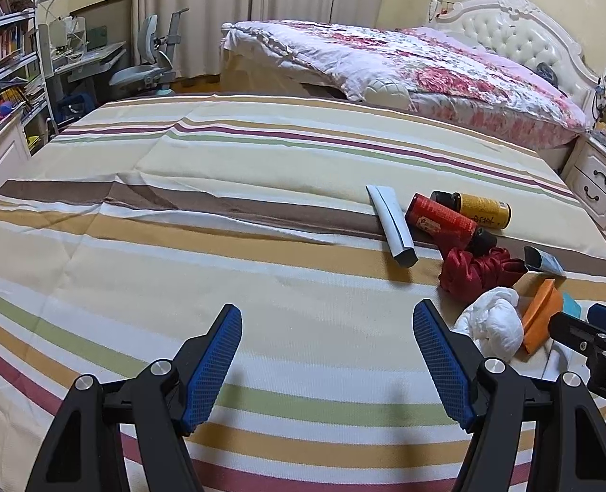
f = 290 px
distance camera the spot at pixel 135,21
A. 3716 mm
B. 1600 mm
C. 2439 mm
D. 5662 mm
B
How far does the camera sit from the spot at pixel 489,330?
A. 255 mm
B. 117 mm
B
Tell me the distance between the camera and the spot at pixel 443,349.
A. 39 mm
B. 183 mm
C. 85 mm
C
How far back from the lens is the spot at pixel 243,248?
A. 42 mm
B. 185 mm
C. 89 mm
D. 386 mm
B
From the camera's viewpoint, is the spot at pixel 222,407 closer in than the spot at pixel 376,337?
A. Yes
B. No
A
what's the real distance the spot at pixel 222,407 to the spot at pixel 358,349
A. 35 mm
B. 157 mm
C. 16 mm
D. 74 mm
D
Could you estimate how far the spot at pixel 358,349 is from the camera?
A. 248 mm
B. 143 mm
B
